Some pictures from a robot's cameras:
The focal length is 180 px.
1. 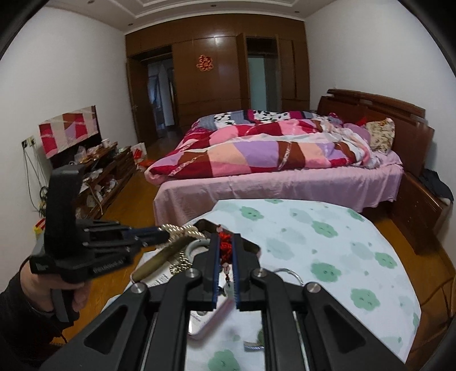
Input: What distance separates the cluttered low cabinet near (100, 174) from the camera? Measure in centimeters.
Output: 146
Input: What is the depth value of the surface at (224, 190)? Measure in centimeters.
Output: 91
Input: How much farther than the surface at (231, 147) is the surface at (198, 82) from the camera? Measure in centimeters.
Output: 172
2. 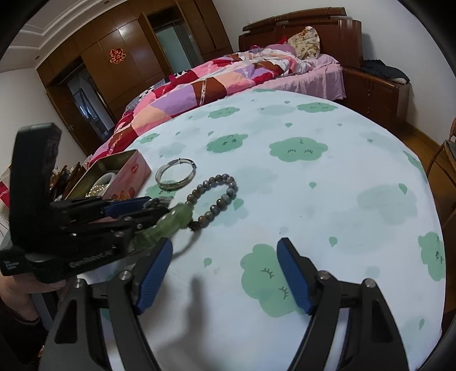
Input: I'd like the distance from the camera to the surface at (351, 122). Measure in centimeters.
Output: 18
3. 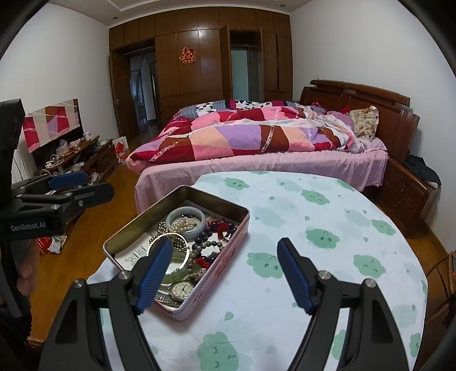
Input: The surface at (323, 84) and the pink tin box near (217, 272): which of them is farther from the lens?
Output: surface at (323, 84)
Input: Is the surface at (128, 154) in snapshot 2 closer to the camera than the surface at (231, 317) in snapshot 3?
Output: nope
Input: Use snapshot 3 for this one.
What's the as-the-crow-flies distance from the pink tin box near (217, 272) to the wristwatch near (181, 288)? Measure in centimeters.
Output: 5
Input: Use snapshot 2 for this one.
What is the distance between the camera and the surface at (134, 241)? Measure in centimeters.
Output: 14
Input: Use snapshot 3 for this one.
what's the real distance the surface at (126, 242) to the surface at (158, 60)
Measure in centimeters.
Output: 338
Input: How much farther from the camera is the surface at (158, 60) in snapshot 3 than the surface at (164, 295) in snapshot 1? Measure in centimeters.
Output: 224
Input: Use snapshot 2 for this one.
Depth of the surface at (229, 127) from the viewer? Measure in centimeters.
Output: 28
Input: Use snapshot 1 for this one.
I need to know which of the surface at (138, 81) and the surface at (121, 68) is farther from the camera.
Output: surface at (138, 81)
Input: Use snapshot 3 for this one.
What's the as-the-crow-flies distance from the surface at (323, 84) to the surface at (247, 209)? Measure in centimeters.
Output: 263
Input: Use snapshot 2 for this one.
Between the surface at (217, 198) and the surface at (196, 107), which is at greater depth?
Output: surface at (196, 107)
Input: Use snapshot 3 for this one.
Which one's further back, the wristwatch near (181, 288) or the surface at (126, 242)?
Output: surface at (126, 242)
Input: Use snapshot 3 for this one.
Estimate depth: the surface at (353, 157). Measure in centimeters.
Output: 96
